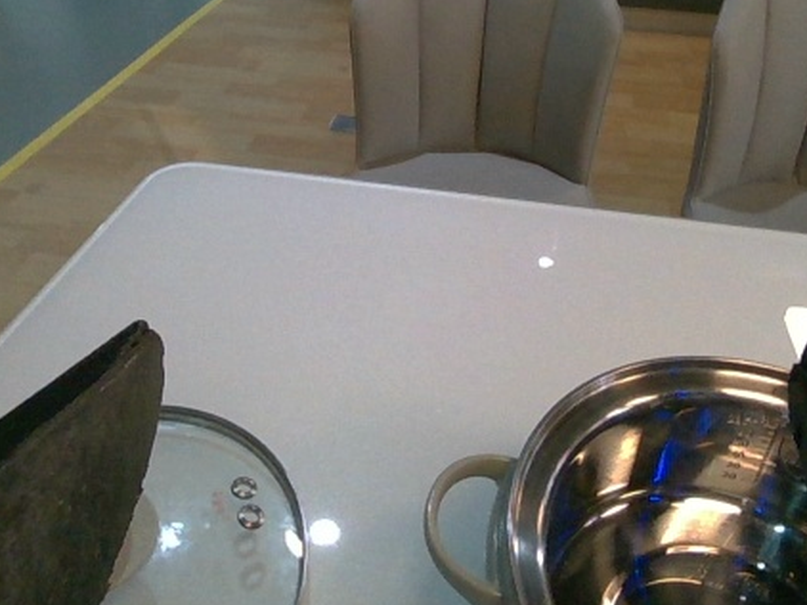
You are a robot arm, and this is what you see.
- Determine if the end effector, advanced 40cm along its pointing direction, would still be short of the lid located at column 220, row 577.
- No
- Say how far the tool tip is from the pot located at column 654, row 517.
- 368mm away.
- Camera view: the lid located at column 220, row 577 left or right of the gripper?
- Left for the lid located at column 220, row 577.
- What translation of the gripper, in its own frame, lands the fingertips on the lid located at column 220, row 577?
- Shift 116mm left, 345mm down and 196mm forward.
